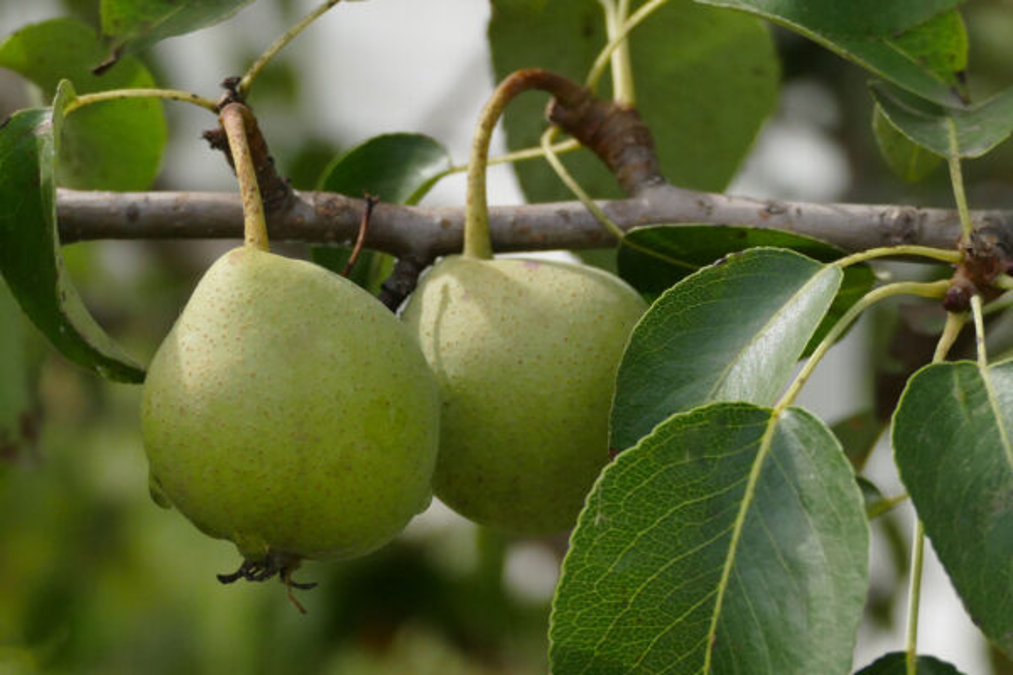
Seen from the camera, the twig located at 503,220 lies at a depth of 46.9 cm.
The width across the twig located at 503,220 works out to 0.9 cm.
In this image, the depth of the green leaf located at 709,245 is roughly 42.5 cm.
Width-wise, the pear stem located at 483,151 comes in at 0.4 cm.
